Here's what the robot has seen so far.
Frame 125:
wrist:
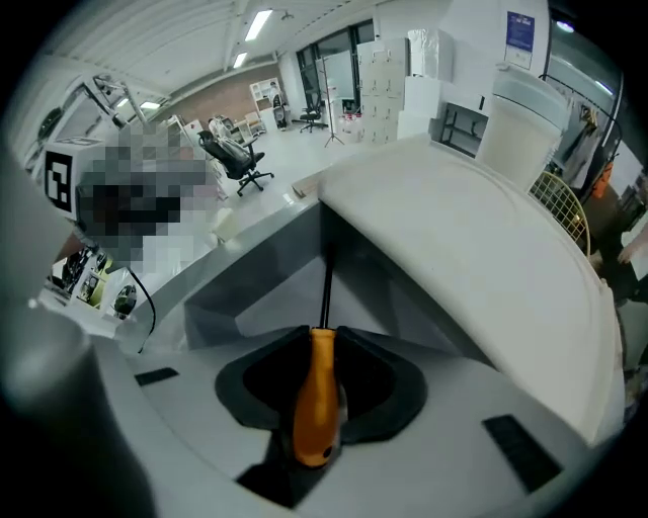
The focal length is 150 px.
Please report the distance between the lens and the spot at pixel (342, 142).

9 feet

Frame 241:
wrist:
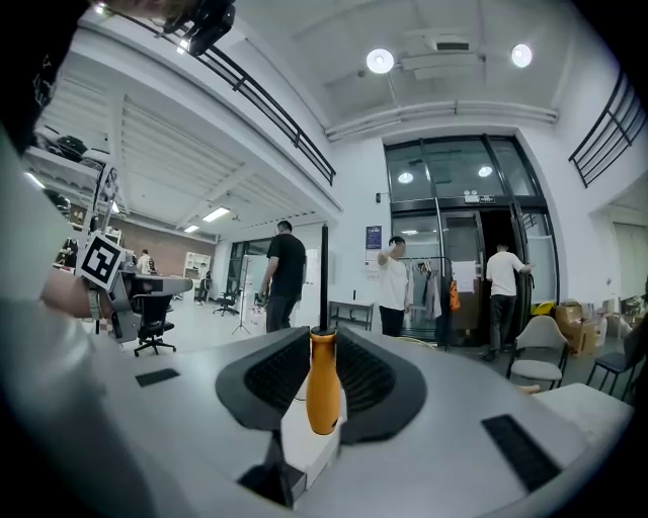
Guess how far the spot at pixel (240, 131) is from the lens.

4 feet

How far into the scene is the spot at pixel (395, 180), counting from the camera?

10 feet

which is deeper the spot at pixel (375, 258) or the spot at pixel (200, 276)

the spot at pixel (200, 276)

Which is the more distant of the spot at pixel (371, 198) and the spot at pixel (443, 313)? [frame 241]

the spot at pixel (371, 198)

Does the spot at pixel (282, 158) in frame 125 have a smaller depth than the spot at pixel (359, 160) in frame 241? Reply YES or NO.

YES

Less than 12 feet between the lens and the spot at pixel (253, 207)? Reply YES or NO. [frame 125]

YES

